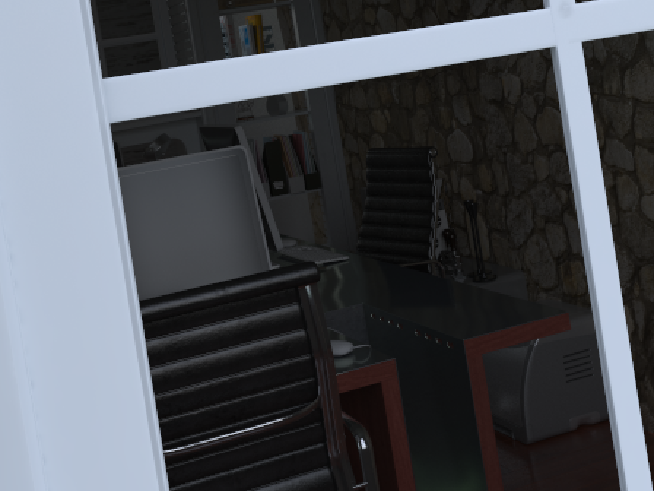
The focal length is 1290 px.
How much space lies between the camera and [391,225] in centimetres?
462

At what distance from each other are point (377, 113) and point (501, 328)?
10.5ft

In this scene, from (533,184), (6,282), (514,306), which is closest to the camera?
(6,282)

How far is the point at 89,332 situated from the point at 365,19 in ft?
17.8

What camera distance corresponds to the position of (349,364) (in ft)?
9.36

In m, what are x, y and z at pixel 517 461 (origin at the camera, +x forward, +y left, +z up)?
(4.30, -0.62, -0.69)

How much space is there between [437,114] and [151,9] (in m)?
1.93

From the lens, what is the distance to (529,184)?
188 inches

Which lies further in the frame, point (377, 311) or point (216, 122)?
point (216, 122)

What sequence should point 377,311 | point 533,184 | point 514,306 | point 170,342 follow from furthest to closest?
1. point 533,184
2. point 377,311
3. point 514,306
4. point 170,342

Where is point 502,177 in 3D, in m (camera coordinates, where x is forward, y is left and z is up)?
(4.95, -0.67, 0.26)

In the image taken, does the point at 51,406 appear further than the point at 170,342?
No

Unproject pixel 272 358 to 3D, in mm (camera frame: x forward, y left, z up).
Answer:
(2487, 100, -207)

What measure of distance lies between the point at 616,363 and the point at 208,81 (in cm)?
29

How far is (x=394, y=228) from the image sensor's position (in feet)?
15.1

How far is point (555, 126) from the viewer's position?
4.48 m

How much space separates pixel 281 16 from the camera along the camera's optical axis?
23.4 ft

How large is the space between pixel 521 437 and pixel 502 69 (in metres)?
1.32

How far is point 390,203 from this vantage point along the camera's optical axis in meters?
4.64

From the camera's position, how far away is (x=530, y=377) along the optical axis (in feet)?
14.4

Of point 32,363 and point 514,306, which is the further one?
point 514,306

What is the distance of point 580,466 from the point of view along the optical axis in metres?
4.14

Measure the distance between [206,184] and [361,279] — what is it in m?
0.87
